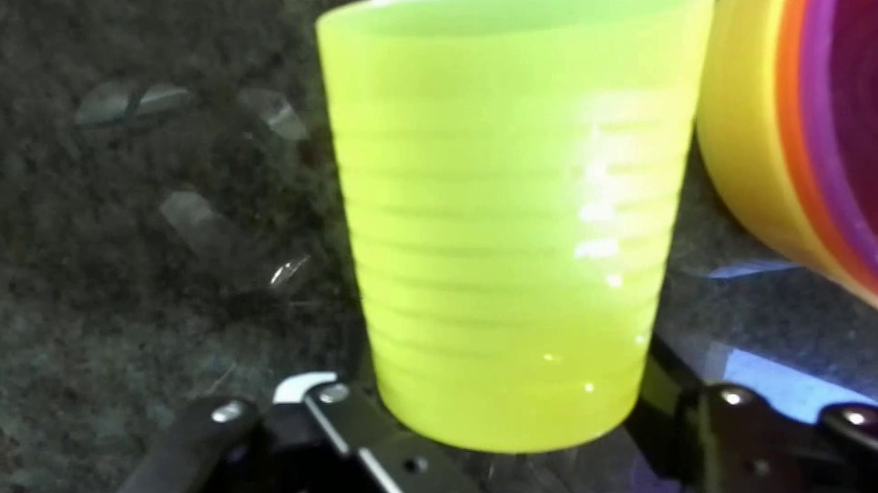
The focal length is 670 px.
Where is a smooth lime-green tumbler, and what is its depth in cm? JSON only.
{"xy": [513, 85], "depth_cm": 9.4}
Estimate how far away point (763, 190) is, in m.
0.15
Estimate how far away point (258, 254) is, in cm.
17.6
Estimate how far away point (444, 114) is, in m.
0.10
